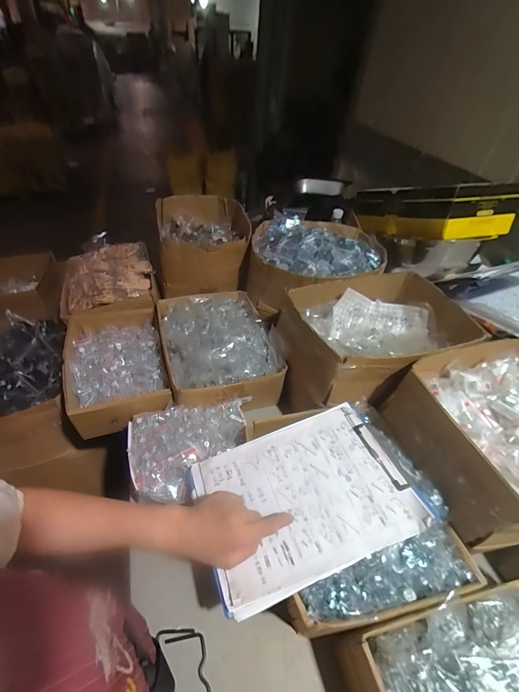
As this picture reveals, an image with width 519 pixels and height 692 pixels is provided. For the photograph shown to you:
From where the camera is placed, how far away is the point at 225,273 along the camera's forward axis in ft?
2.84

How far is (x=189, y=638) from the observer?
0.40 m

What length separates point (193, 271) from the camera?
0.83 meters

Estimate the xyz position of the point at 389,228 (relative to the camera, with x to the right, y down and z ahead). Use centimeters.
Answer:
(34.6, -31.2, 91.3)

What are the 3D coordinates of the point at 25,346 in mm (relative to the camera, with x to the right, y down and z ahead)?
(-628, 3, 772)

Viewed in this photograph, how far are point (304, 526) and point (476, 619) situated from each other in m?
0.23

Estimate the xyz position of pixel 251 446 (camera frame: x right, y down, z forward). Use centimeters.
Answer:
(-1.6, 17.4, 50.9)

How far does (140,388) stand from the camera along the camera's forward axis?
647 millimetres

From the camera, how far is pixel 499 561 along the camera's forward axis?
531 millimetres

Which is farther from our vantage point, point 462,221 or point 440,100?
point 440,100

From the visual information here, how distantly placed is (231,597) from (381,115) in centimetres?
156.4

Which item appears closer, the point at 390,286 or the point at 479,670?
the point at 479,670

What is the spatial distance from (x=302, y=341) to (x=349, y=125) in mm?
1257

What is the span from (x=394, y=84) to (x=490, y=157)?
558mm

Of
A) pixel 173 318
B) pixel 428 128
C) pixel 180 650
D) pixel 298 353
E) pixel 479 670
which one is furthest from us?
pixel 428 128

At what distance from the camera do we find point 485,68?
3.233ft

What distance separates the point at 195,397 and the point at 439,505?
0.44m

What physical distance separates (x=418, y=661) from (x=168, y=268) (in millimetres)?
848

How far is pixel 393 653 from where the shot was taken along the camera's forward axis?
0.35m

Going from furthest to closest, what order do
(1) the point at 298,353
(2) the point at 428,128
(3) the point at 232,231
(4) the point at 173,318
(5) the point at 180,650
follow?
(2) the point at 428,128, (3) the point at 232,231, (4) the point at 173,318, (1) the point at 298,353, (5) the point at 180,650

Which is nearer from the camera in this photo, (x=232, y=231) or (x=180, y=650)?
(x=180, y=650)

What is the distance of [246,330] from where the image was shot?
2.382 feet

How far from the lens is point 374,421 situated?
1.951 ft
